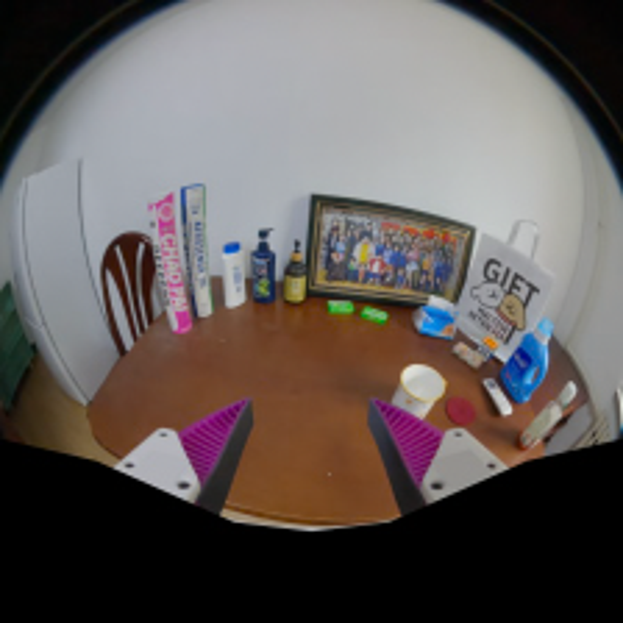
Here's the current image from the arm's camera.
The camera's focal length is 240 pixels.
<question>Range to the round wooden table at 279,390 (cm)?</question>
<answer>Roughly 49.8 centimeters from the viewpoint.</answer>
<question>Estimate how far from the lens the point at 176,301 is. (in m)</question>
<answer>Looks like 0.560 meters.</answer>
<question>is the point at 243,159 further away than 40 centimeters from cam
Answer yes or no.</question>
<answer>yes</answer>
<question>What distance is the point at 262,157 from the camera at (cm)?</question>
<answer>Approximately 68.0 centimeters.</answer>
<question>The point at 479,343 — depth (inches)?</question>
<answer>Looks like 26.6 inches.</answer>
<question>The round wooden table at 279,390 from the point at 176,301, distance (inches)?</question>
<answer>approx 13.7 inches</answer>
